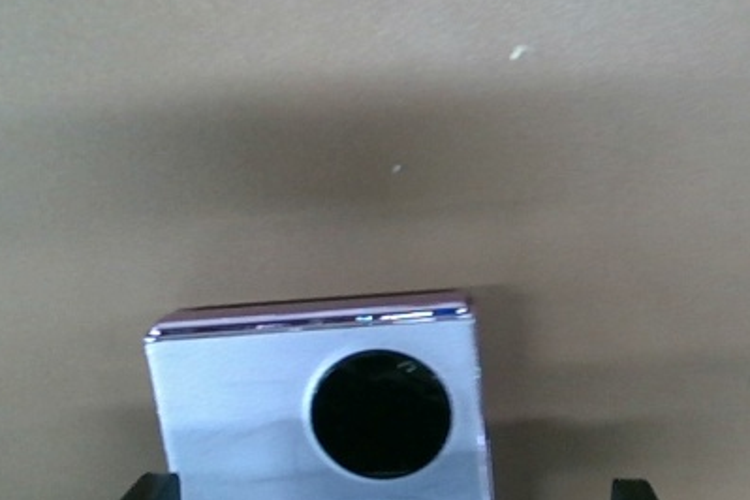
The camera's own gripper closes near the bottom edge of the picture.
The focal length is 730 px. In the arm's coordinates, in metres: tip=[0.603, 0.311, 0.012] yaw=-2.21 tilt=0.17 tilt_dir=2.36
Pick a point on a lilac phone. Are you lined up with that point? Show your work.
Lilac phone: pixel (322, 485)
Spot straight below the gripper: (398, 494)
Error right in the image ≈ -0.018 m
Error up in the image ≈ 0.002 m
Image right, in the arm's axes = (cos(yaw), sin(yaw)) = (cos(-2.21), sin(-2.21)) = (-0.597, -0.803)
Image up, in the arm's axes = (-sin(yaw), cos(yaw)) = (0.803, -0.597)
Move = error right × image right + error up × image up = -0.018 × (-0.597, -0.803) + 0.002 × (0.803, -0.597) = (0.012, 0.013) m
Target = tip + move = (0.603, 0.311) + (0.012, 0.013) = (0.615, 0.324) m
Length of the move = √(0.012² + 0.013²) = 0.018 m
Lined up (within 0.02 m)? 0.018 < 0.02, so yes
